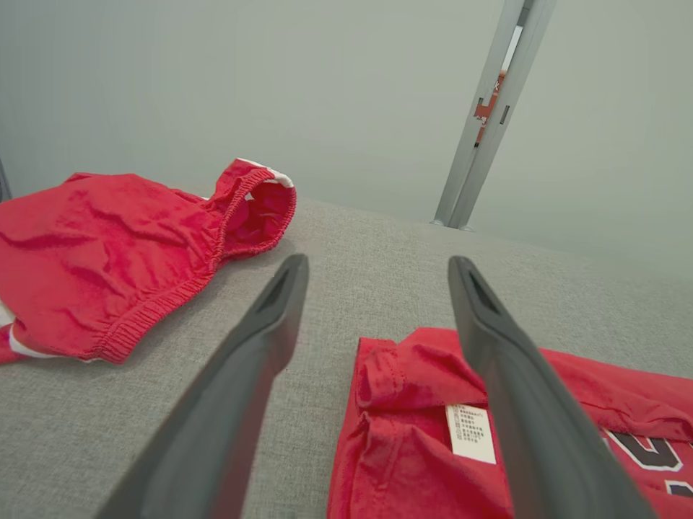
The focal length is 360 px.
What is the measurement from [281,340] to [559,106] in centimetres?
74.8

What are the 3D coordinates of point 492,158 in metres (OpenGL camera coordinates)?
(0.295, 0.205, -0.689)

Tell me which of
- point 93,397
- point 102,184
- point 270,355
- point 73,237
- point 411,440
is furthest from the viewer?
point 102,184

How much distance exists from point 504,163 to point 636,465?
0.61 m

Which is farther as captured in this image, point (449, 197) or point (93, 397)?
point (449, 197)

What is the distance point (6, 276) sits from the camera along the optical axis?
231 mm

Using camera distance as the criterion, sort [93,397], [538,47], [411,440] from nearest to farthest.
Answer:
[411,440]
[93,397]
[538,47]

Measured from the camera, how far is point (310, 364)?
232 mm

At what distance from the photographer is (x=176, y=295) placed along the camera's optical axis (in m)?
0.24

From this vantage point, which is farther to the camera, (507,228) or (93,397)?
(507,228)

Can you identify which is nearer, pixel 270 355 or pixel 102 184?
pixel 270 355

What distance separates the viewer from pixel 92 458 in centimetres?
17.3

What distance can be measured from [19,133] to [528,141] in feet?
3.43

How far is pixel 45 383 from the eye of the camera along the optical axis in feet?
0.66

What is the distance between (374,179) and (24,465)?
2.159 feet

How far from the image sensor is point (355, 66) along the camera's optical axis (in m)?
0.62

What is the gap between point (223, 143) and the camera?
28.18 inches

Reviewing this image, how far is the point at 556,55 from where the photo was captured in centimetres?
58.2

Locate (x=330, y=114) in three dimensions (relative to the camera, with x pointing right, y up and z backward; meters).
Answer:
(-0.030, 0.279, -0.671)

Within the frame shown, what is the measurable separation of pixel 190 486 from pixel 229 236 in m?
0.27

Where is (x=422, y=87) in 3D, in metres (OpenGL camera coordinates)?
(0.140, 0.318, -0.631)

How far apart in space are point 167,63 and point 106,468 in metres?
0.69

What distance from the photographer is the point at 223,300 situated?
268 mm
